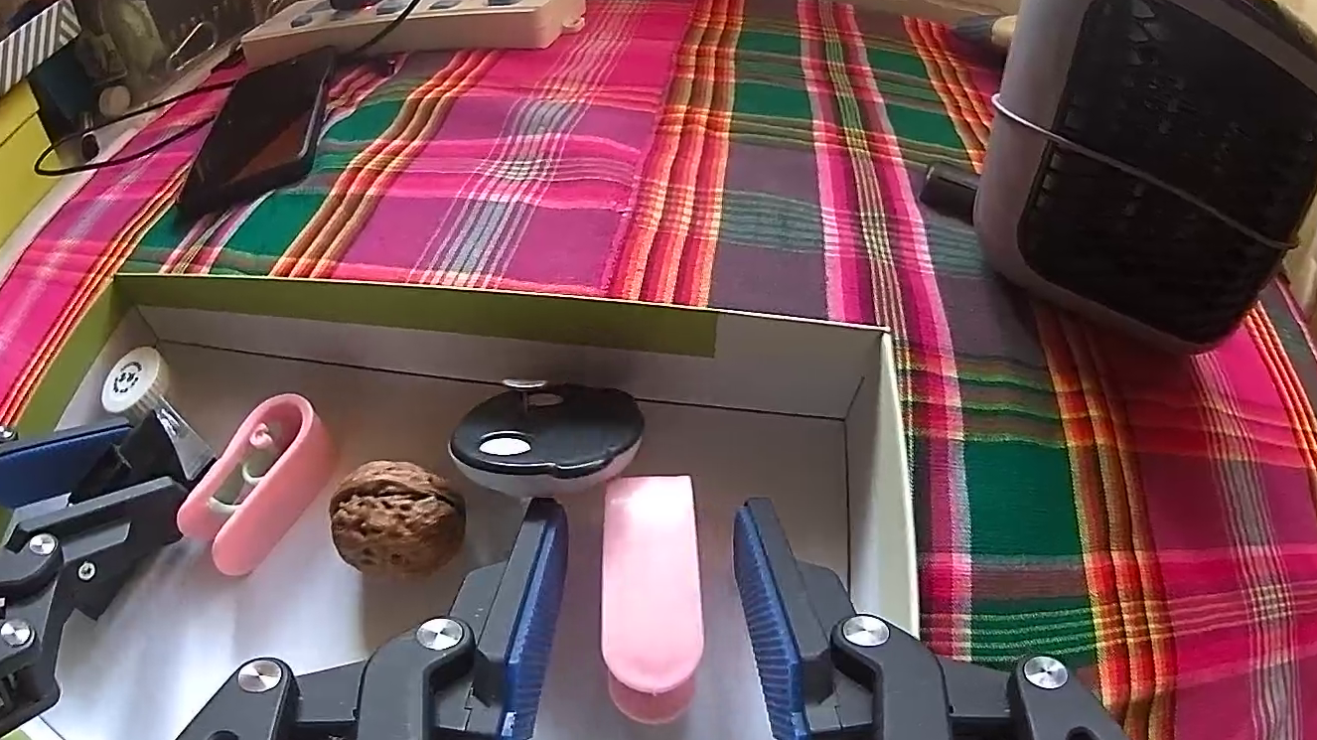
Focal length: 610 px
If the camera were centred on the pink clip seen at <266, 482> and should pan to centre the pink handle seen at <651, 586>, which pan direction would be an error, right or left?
left
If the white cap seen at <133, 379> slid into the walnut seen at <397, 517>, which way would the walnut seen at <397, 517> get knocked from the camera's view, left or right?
right
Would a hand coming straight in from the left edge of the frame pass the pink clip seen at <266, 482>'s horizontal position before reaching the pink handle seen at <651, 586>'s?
yes
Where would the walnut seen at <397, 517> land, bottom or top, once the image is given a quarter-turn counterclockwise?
bottom
